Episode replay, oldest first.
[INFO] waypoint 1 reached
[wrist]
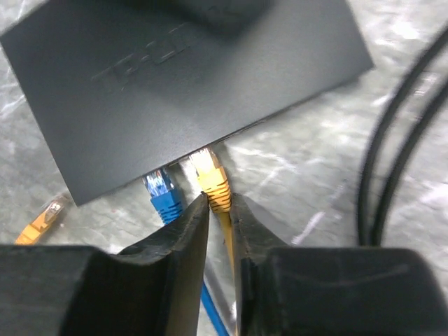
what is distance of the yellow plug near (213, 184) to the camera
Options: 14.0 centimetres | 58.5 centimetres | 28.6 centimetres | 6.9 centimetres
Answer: 14.0 centimetres
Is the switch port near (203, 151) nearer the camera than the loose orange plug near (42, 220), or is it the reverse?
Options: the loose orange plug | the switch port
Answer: the switch port
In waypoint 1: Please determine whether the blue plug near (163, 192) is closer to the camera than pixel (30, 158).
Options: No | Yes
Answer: Yes
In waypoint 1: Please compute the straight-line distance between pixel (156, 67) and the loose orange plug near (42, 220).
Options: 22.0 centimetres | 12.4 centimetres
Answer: 12.4 centimetres
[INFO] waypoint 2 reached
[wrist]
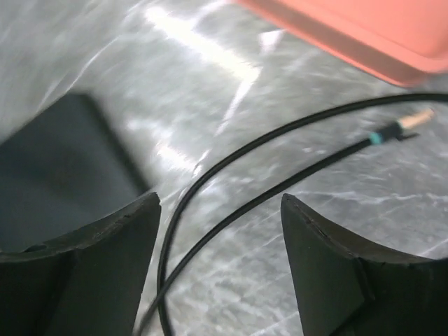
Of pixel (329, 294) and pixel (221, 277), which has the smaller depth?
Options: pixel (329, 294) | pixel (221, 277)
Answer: pixel (329, 294)
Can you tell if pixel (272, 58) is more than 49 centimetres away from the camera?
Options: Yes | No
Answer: No
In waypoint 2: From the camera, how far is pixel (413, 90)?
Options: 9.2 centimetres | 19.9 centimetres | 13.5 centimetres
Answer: 19.9 centimetres
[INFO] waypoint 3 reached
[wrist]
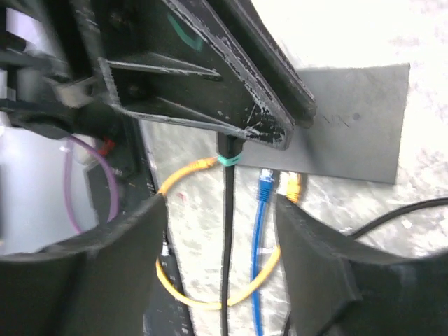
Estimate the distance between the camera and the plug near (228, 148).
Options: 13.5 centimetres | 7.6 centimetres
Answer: 13.5 centimetres
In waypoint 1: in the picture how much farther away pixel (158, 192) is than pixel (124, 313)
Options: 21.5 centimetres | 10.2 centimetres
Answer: 10.2 centimetres
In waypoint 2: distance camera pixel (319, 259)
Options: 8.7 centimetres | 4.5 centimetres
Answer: 8.7 centimetres
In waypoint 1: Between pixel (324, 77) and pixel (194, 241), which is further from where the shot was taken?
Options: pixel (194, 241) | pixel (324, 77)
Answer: pixel (324, 77)
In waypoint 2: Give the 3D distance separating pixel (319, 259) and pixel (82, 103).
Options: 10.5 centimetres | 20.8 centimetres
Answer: 20.8 centimetres
